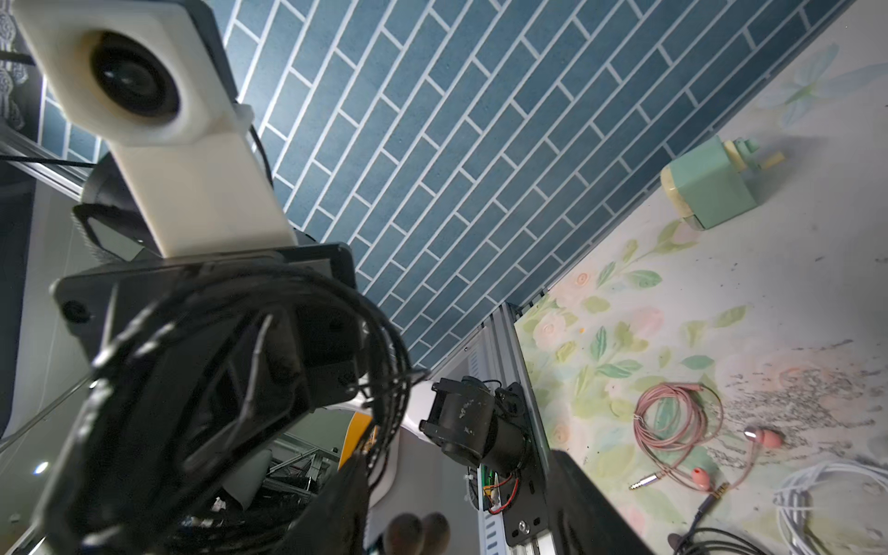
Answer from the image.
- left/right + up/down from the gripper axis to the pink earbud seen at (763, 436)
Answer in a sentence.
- Shift 25.4cm to the right and 12.5cm down.
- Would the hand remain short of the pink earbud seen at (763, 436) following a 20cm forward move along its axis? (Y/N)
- N
